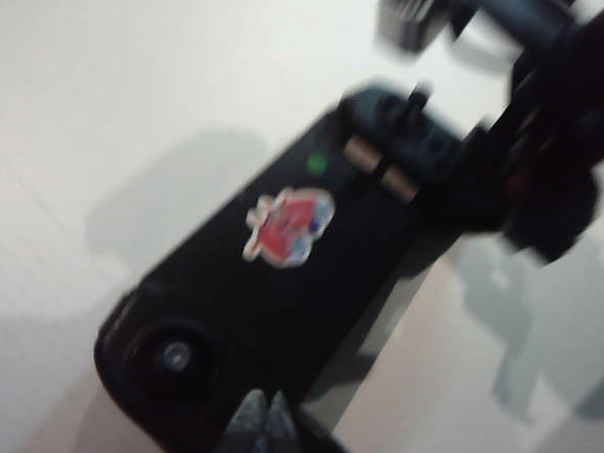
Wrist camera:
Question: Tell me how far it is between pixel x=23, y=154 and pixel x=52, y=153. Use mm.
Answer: Somewhere around 13 millimeters.

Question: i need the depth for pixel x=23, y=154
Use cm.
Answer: Maybe 23.1 centimeters.

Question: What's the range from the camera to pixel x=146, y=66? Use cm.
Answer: Maybe 26.9 centimeters.

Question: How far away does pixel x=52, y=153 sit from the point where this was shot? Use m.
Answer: I'd say 0.236 meters.

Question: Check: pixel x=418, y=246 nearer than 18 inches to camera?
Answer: Yes.

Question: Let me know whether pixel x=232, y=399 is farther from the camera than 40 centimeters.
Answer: No.

